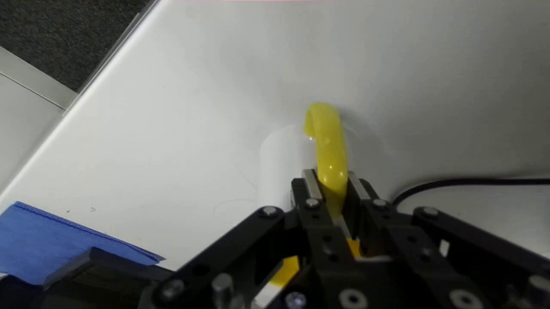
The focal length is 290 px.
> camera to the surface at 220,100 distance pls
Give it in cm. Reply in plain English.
22.5 centimeters, roughly.
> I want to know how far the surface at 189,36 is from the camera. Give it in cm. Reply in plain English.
18.8 centimeters, roughly.
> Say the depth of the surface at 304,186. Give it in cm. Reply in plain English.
About 15.1 centimeters from the camera.
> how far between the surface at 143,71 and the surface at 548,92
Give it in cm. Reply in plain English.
About 29.5 centimeters.
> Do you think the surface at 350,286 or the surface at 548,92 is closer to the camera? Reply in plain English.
The surface at 350,286.
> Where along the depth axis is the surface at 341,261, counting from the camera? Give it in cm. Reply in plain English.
I'd estimate 8.4 centimeters.
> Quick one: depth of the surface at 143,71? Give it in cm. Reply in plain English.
It's 20.6 centimeters away.
